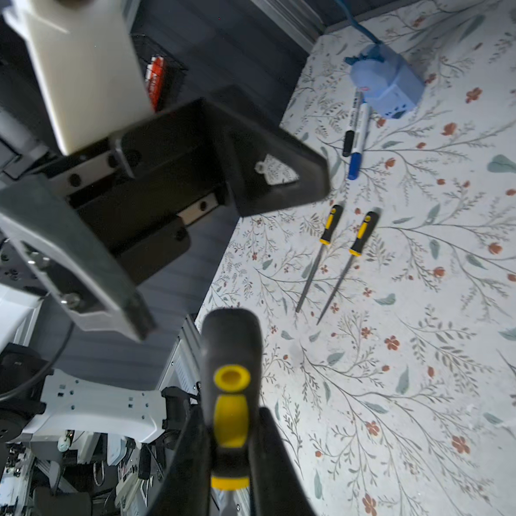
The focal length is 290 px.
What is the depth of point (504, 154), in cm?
31.0
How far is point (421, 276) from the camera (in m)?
0.347
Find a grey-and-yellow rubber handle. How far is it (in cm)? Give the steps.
Location: (233, 425)
Opposite edges: (201, 399), (258, 399)
Size in pixels = 258 - 201 = 57 px
Actual size ~ 1.5 cm
Distance from the camera = focal length * actual size / size in pixels = 290 * 1.5 / 57 = 7.6 cm
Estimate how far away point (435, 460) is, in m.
0.291
